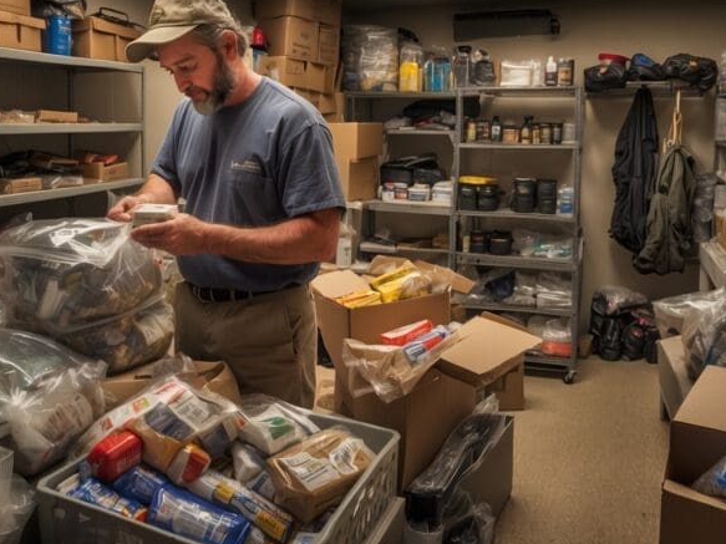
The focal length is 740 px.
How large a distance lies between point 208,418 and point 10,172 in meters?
2.01

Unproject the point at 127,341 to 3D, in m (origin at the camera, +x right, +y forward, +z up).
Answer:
(-0.55, 1.68, -0.16)

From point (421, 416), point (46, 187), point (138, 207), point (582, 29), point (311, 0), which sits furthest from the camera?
point (582, 29)

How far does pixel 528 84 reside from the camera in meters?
4.83

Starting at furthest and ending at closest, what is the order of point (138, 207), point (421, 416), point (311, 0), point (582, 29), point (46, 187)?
point (582, 29), point (311, 0), point (46, 187), point (421, 416), point (138, 207)

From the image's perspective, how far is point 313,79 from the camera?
4631mm

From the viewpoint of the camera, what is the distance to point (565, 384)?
15.6 feet

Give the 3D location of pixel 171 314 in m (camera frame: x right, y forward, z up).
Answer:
(-0.50, 1.88, -0.11)

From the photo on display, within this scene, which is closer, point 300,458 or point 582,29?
point 300,458

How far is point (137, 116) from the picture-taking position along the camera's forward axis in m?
3.42

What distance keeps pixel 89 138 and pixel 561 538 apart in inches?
107

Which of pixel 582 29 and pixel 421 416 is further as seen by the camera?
pixel 582 29

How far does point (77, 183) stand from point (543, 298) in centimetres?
311

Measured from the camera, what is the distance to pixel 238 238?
62.6 inches

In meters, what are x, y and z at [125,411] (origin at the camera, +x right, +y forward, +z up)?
(-0.42, 1.27, -0.25)

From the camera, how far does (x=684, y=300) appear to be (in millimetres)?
3987

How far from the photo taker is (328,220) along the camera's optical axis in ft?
5.60

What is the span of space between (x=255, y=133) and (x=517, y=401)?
2874mm

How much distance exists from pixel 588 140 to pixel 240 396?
425cm

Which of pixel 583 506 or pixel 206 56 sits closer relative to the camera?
pixel 206 56

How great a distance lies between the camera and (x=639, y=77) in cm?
485

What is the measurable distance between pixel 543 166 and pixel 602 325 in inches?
45.6

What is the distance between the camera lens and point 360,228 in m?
5.40
